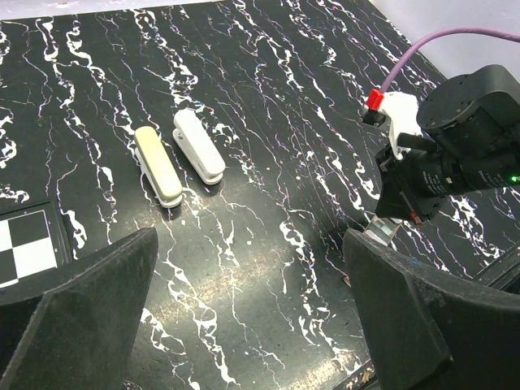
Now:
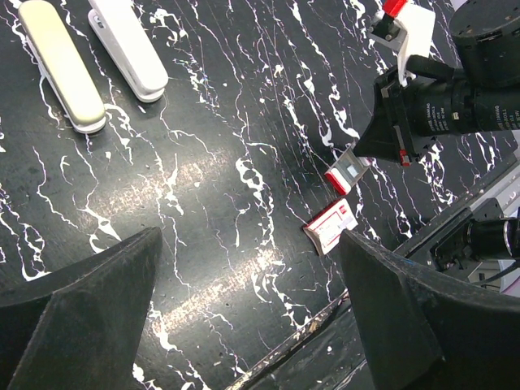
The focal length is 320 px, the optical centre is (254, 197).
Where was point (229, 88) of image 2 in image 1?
[271, 171]
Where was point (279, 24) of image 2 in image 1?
[307, 123]
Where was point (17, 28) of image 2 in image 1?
[130, 145]
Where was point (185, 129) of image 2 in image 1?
[239, 202]
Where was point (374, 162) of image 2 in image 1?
[406, 221]
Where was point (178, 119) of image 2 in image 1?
[233, 195]
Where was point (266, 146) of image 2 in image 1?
[304, 212]
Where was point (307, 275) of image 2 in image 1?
[352, 321]
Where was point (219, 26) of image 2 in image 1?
[262, 129]
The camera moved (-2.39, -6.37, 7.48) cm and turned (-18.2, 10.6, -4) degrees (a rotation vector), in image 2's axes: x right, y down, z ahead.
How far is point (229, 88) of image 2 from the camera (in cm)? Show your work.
In image 1: (271, 171)
Lens distortion: small
With the camera's turn undone = (271, 171) rotated by (18.2, -10.6, 4) degrees = (216, 61)
Disparity in y = 61 − 88 = -27 px
Pixels from centre = 61 − 197 = -136 px
Depth = (focal length × move down − pixels from centre × move ahead) / disparity = (320 × (-6.37) − (-136) × 7.48) / (-27) = (-2038.4 − (-1017.28)) / (-27) = -1021.12 / (-27) = 37.8 cm
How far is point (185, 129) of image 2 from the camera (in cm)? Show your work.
In image 1: (239, 202)
Lens distortion: small
With the camera's turn undone = (239, 202) rotated by (18.2, -10.6, 4) degrees = (179, 92)
Disparity in y = 92 − 129 = -37 px
Pixels from centre = 92 − 197 = -105 px
Depth = (focal length × move down − pixels from centre × move ahead) / disparity = (320 × (-6.37) − (-105) × 7.48) / (-37) = (-2038.4 − (-785.4)) / (-37) = -1253 / (-37) = 33.9 cm
